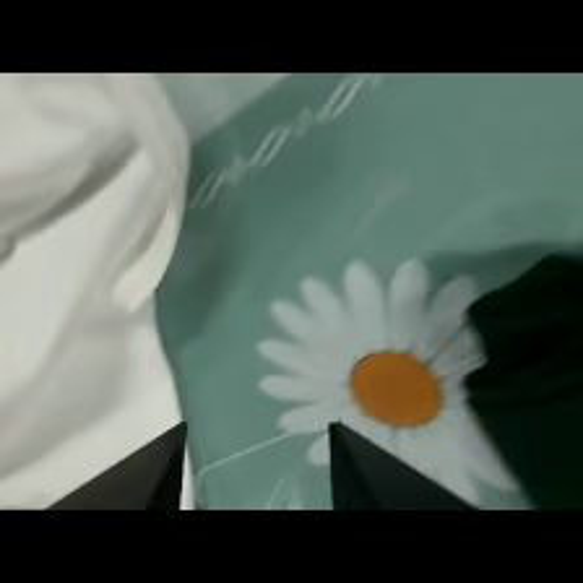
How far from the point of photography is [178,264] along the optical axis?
29.6 centimetres

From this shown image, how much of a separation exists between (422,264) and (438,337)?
34 mm

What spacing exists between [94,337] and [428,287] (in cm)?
17.5

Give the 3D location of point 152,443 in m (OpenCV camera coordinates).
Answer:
(-0.029, 0.035, 0.174)

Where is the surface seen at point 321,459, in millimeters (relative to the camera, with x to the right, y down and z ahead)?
(35, 69, 304)

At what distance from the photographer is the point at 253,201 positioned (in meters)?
0.272

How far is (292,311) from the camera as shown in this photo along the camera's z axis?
282 mm

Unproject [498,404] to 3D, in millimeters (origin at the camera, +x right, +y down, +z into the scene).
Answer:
(110, 36, 269)

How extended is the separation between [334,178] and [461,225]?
57mm

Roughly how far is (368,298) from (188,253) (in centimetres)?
8.9

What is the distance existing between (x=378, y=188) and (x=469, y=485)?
5.83 inches

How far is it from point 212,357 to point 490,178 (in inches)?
6.03

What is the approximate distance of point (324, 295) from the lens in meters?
0.276

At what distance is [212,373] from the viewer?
1.008 ft

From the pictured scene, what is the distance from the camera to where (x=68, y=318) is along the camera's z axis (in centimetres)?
32.5

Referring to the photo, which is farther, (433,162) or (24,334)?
(24,334)

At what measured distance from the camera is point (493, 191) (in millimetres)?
239

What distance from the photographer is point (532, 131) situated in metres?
0.227

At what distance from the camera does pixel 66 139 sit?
29.0 centimetres

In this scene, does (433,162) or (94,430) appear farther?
(94,430)

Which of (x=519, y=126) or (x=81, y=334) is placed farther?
(x=81, y=334)
